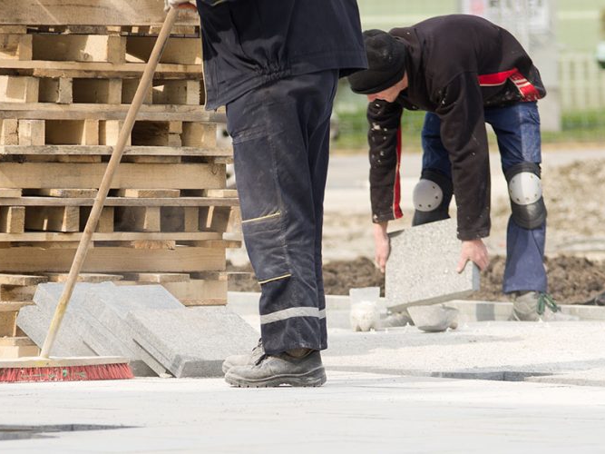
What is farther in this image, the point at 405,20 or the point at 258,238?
the point at 405,20

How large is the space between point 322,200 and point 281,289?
0.76m

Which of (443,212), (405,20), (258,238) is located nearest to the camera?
(258,238)

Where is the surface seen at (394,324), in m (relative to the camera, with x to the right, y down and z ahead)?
(0.49, 0.52, 19.19)

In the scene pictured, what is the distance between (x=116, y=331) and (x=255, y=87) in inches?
68.9

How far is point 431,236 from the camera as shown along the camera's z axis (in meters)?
18.5

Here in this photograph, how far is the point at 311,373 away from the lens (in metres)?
12.8

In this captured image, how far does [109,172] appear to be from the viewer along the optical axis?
13.5m

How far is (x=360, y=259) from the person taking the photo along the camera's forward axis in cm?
2647

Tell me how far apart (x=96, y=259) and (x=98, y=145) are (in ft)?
1.76

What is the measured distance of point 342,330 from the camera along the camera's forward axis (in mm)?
19250

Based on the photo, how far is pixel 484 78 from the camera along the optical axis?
18782 mm

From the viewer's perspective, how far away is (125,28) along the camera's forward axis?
1580cm

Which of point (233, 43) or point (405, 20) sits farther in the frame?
point (405, 20)

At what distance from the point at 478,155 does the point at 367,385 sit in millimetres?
5072

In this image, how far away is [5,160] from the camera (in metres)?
15.5

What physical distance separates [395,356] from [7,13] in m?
2.26

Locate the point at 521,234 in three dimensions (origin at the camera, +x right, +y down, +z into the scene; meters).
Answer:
(1.19, 0.04, 19.45)

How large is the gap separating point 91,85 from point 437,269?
2.82m

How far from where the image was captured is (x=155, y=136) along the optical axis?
1628 cm

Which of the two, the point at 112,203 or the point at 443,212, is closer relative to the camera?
the point at 112,203

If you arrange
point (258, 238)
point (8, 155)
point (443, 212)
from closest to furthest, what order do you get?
point (258, 238) → point (8, 155) → point (443, 212)

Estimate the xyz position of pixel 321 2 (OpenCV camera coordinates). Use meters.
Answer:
(0.07, -0.81, 12.87)
